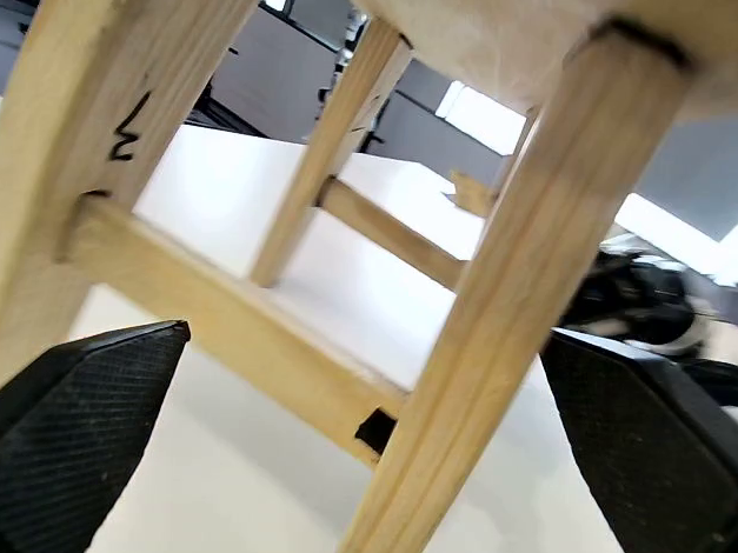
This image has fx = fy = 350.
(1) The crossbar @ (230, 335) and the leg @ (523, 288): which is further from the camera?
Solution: The more distant is the crossbar.
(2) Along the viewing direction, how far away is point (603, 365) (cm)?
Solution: Its depth is about 6.7 centimetres.
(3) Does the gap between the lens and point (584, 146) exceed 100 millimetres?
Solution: no
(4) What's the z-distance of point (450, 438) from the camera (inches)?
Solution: Its depth is about 3.5 inches.
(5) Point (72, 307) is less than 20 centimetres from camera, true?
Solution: yes
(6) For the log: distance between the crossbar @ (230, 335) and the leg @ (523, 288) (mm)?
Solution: I get 83 millimetres.
